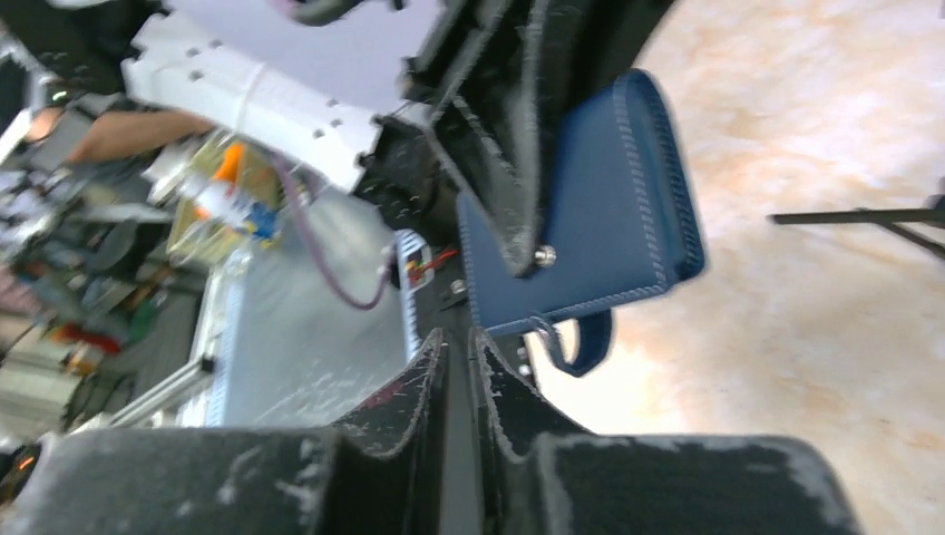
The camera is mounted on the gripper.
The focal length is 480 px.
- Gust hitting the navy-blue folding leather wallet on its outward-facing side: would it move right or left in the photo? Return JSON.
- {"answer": "left"}
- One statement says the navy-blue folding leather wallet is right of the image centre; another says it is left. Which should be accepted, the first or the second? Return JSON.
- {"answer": "the first"}
